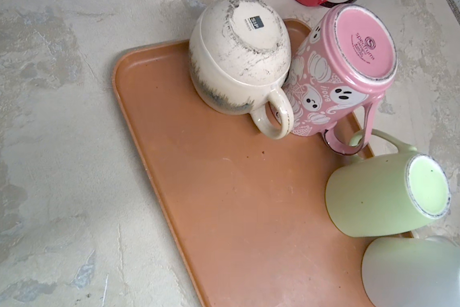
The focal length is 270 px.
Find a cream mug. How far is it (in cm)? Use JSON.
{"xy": [238, 42], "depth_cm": 22.8}
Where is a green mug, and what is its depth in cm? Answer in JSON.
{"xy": [386, 193], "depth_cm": 25.5}
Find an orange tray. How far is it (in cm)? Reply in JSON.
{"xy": [273, 265], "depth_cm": 28.5}
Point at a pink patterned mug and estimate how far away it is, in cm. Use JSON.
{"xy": [343, 62], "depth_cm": 22.8}
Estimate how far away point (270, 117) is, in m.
0.317
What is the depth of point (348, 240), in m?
0.326
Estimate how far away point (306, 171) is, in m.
0.327
